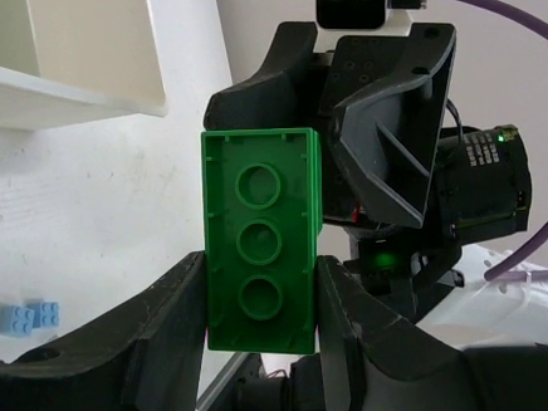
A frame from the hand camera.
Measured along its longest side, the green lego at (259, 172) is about 6.4 cm.
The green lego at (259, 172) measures 3.2 cm across.
